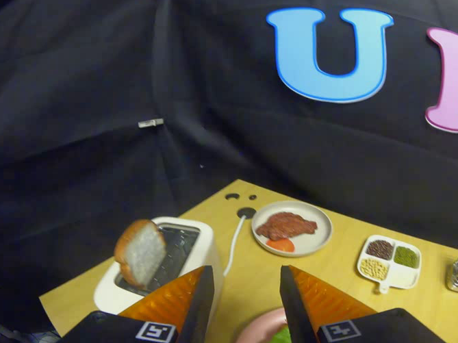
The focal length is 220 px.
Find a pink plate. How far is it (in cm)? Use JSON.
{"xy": [263, 326], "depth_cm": 28.6}
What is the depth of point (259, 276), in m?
0.424
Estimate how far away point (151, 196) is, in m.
0.917
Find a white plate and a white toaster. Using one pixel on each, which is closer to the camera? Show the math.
White plate: at (309, 243), depth ≈ 50.6 cm
White toaster: at (187, 234), depth ≈ 32.1 cm
Depths: 32.1 < 50.6
Closer: white toaster
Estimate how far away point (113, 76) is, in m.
0.635
